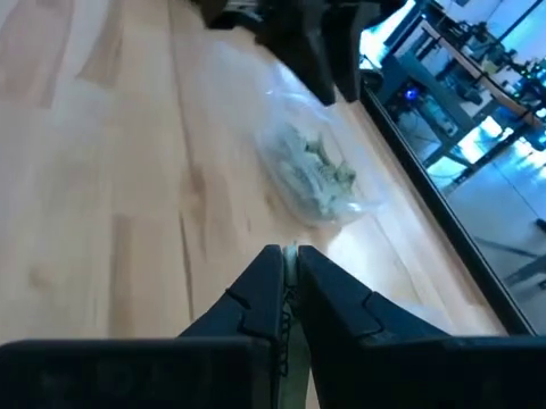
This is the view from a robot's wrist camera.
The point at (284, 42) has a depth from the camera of 0.291 meters.
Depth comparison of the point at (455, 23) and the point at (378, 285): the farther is the point at (455, 23).
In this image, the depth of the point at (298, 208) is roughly 0.319 meters.
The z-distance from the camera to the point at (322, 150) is 0.368 meters.
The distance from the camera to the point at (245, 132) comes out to 0.364 meters.
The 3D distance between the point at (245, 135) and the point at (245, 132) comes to 0.005 meters.
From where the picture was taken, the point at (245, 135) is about 0.360 meters away.
